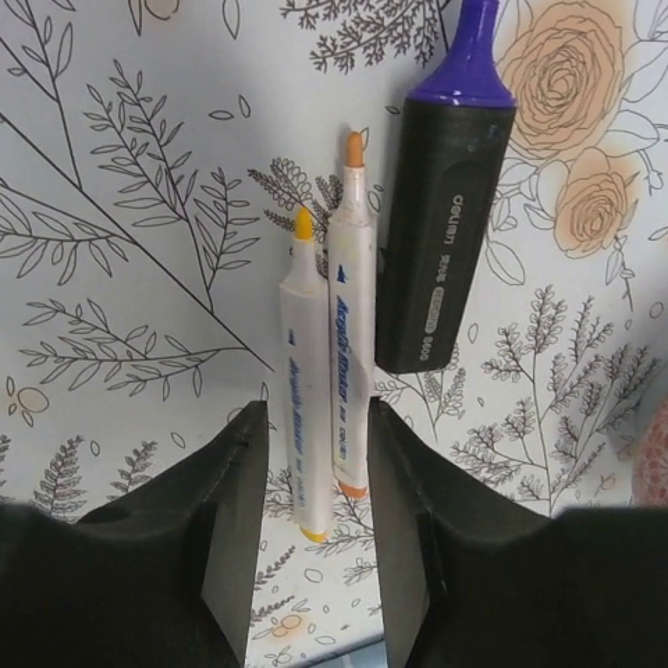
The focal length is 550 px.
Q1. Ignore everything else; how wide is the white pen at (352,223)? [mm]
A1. 11 millimeters.

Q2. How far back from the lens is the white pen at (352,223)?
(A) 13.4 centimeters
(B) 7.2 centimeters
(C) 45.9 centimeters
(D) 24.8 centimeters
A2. (A)

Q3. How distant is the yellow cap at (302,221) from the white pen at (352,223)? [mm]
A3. 12 millimeters.

